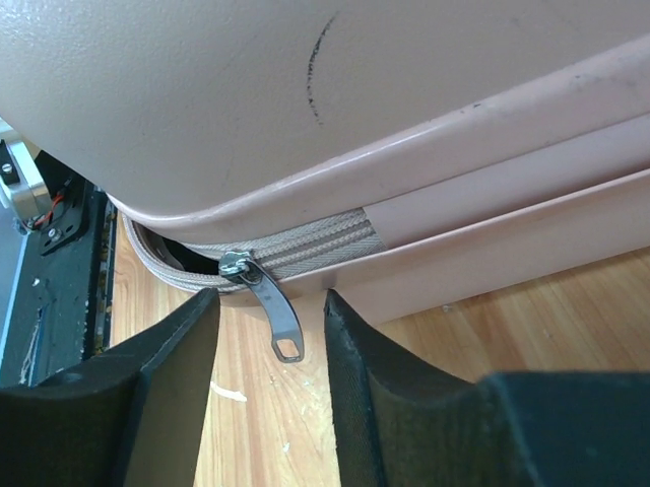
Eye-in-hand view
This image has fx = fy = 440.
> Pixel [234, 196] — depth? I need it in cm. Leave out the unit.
11.8
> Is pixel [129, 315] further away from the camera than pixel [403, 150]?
Yep.
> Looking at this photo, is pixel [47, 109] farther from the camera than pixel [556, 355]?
Nope.
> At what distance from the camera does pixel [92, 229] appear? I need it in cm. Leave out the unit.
41.7
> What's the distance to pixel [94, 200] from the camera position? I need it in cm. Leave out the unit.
44.1
